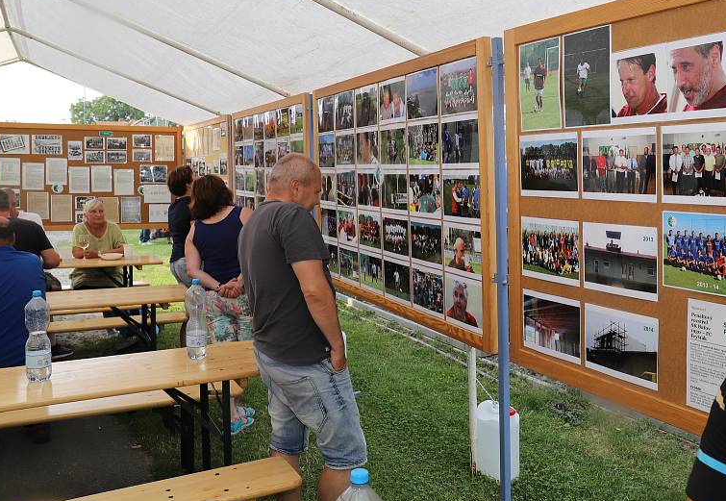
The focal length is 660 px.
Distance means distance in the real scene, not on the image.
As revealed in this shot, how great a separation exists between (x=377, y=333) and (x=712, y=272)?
5.26m

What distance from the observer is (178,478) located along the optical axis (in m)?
2.69

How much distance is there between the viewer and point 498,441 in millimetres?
3510

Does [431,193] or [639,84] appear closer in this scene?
[639,84]

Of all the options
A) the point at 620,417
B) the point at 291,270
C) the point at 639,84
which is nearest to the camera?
the point at 639,84

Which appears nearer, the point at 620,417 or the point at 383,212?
the point at 383,212

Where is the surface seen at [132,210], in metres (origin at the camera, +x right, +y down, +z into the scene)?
(-3.13, -0.55, 8.99)

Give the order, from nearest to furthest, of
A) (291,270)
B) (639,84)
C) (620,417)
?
(639,84) < (291,270) < (620,417)

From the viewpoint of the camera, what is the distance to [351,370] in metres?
5.59

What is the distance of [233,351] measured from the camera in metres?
3.41

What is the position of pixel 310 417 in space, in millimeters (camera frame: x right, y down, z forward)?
(-211, 666, 2645)

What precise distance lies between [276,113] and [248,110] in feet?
2.86

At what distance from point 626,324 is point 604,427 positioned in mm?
2448

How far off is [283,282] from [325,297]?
7.4 inches

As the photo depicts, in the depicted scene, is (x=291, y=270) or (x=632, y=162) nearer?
(x=632, y=162)

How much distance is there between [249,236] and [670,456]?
9.05 feet

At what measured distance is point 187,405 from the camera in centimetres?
336

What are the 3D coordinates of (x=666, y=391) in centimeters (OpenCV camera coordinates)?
(91, 42, 199)

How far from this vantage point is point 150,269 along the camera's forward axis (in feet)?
38.5

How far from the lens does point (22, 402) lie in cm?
258

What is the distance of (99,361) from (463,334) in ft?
5.69

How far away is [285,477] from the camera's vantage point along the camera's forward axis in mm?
2681

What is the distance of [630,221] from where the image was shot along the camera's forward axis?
2020 mm
